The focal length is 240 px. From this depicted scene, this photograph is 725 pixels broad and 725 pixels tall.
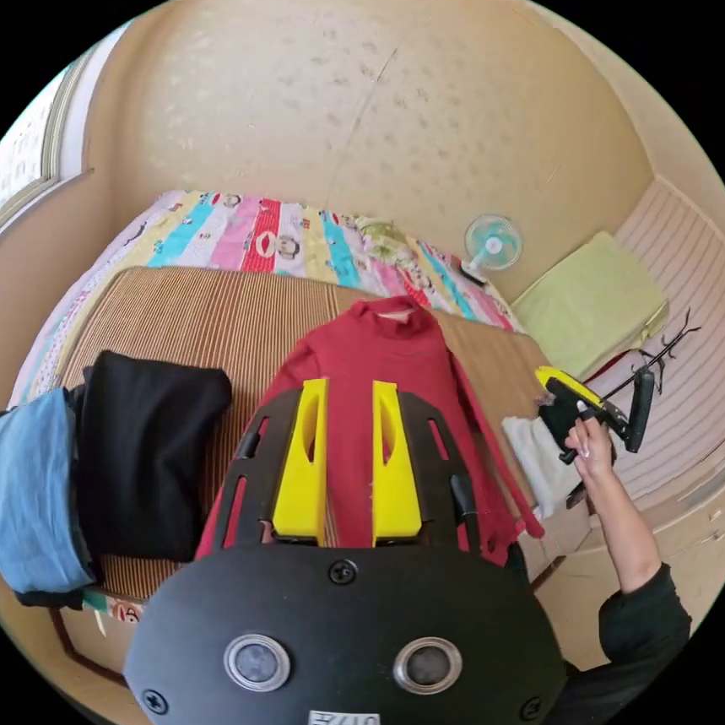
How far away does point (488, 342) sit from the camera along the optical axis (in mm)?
1015

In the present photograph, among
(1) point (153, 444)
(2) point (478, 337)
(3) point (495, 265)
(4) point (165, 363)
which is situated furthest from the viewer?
(3) point (495, 265)

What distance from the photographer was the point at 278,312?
62.5 centimetres

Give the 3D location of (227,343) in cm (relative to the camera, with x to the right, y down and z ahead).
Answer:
(-31.5, -5.1, 50.4)

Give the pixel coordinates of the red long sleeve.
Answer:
[383,370]

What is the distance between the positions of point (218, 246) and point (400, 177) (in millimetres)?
1110

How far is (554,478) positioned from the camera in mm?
557

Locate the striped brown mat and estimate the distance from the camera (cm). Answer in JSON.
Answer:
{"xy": [174, 311], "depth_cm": 49.2}

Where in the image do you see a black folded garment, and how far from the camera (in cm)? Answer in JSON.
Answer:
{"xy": [148, 455], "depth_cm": 23.3}

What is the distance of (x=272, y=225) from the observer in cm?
94.5

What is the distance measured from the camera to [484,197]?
1.300 metres

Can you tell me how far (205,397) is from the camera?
1.101ft

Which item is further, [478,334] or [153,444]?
[478,334]

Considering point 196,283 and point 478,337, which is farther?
point 478,337

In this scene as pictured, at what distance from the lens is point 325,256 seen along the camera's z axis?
92.1 cm

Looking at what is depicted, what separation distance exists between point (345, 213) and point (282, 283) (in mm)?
922

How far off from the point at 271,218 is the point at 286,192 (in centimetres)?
32.3

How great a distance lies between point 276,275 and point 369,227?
75.4 cm

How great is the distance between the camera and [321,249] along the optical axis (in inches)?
37.54

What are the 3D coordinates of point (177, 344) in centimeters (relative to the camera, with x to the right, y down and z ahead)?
(-41.9, -5.1, 44.5)
